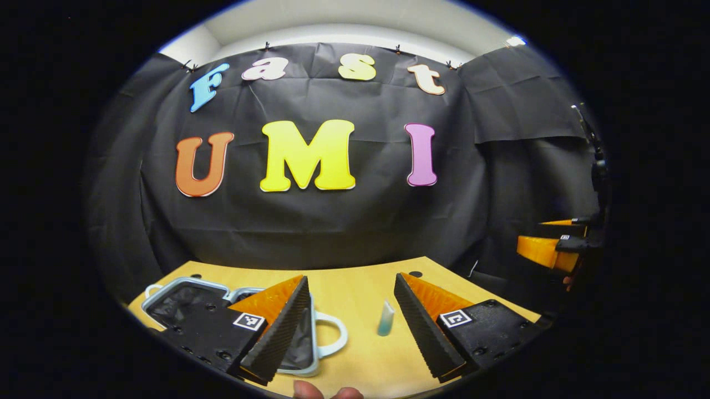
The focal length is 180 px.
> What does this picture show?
A fisheye view from a gripper with black and orange fingers over a wooden table holding an open pale-blue case and a small teal and white item, with colourful letters spelling "Fast UMI" on a black cloth behind.
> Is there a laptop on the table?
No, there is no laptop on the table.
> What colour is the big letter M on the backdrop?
The letter M is yellow.
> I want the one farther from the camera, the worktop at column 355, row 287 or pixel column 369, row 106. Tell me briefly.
Probably pixel column 369, row 106.
